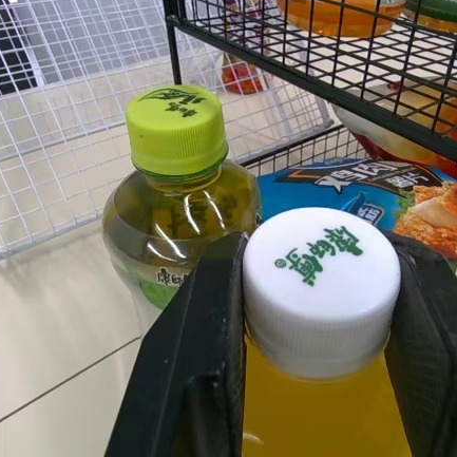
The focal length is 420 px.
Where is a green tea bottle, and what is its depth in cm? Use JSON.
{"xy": [186, 195], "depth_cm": 13.9}
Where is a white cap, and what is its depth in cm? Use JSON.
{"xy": [322, 271], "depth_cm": 7.8}
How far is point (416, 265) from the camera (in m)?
0.077
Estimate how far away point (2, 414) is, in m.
0.218
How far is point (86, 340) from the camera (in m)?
0.249
